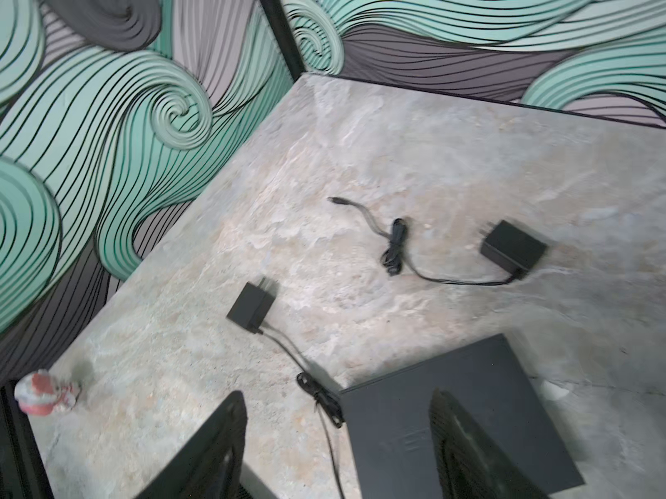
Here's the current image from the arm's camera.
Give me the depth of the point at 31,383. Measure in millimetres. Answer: 358 mm from the camera.
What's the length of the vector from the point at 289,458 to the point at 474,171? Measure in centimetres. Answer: About 37.4 cm, straight-line.
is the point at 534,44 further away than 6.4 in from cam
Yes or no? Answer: yes
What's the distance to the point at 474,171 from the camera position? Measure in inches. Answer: Somewhere near 14.2 in.
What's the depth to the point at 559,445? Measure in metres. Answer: It's roughly 0.206 m from the lens.
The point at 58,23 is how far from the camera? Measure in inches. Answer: It's 13.9 in away.
